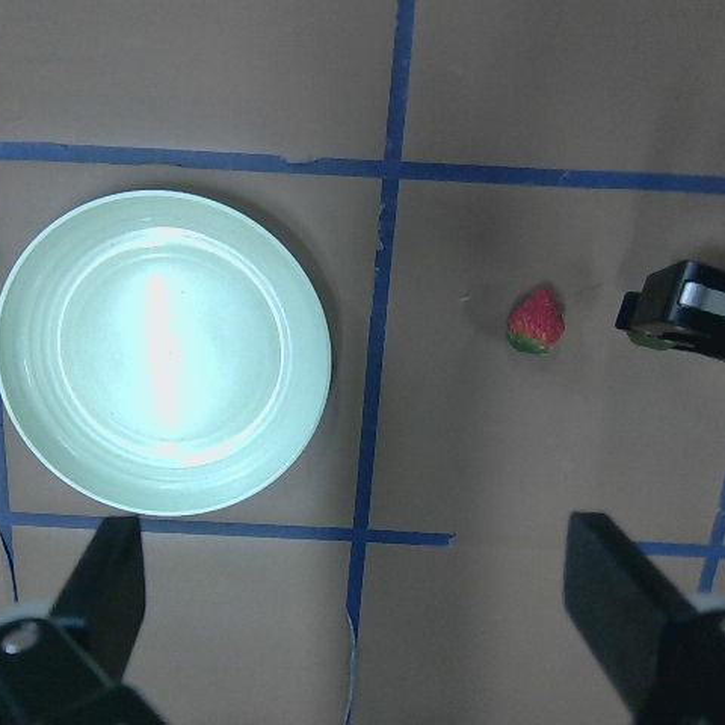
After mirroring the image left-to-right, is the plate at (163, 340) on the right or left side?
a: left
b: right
b
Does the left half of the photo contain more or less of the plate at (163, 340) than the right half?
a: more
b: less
a
